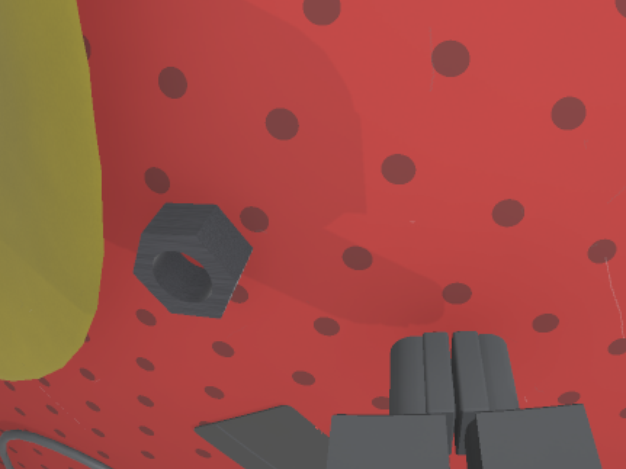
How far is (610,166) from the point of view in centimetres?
9.4

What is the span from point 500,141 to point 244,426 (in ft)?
0.462

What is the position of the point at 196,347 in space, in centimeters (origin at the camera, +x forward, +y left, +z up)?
(15.9, 3.9, -3.7)

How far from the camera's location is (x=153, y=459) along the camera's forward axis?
22.5 cm

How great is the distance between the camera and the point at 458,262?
0.385ft

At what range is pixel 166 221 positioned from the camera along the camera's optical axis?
11.9cm

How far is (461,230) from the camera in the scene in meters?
0.112

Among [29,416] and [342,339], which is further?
[29,416]

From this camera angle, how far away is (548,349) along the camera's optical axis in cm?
12.9

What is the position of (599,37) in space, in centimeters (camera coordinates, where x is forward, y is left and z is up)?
(7.9, -5.3, 3.8)

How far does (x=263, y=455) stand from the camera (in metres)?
0.193

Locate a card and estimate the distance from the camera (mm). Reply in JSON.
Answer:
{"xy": [275, 449], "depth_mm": 188}

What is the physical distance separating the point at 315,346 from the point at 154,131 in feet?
0.246

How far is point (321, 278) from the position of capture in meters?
0.129

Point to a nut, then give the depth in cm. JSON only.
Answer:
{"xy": [183, 276], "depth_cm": 13.2}

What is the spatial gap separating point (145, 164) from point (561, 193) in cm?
9.9

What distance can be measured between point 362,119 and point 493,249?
0.044m
